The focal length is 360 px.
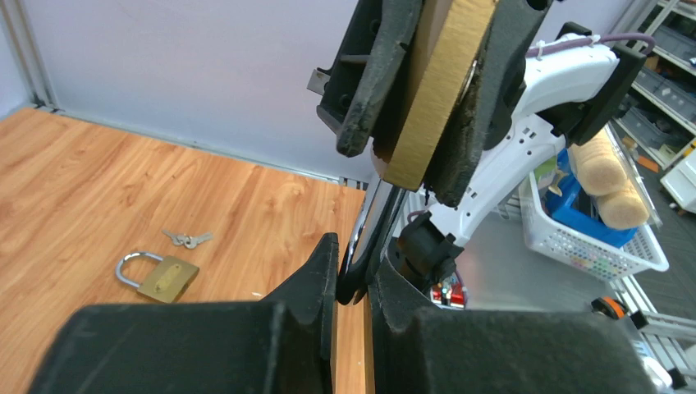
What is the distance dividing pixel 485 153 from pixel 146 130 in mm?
710

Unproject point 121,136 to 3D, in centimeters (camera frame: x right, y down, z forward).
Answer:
(-45.1, -12.4, 67.9)

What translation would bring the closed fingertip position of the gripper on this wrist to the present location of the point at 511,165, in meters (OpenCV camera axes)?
(0.198, -0.063, 0.294)

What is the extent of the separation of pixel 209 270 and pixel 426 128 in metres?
0.517

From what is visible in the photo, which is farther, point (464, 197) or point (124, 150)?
point (124, 150)

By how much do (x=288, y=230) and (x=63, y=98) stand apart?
574mm

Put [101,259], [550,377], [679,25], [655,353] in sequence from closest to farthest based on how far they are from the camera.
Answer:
[550,377], [101,259], [655,353], [679,25]

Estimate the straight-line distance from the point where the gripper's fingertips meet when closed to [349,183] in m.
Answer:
0.659

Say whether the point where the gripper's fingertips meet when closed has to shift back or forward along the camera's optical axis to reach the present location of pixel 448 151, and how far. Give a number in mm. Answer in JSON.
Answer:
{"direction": "back", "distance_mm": 67}

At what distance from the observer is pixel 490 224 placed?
30.97 inches

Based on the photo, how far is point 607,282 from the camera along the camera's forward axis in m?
0.736

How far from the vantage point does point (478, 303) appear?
0.614 metres

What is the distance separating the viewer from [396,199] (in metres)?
0.094

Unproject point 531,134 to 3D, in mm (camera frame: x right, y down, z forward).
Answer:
(216, -81, 429)

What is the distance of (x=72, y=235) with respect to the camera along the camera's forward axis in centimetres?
50.6

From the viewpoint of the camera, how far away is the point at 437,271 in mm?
499

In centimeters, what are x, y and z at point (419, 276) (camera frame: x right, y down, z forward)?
(9.6, 11.0, 51.9)

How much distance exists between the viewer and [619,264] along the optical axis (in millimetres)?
686

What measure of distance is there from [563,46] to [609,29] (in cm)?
35.1

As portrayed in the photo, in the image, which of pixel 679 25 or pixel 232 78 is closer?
pixel 232 78

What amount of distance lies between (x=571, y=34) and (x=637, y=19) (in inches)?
12.04

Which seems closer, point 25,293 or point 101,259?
point 25,293

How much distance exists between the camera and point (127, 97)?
2.397 feet

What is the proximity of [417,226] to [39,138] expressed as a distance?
2.217 feet

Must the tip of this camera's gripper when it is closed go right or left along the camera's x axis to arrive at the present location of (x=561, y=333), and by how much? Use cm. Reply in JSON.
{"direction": "right", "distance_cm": 2.0}

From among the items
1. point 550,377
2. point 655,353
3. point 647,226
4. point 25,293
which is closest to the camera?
point 550,377

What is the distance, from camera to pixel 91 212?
542 millimetres
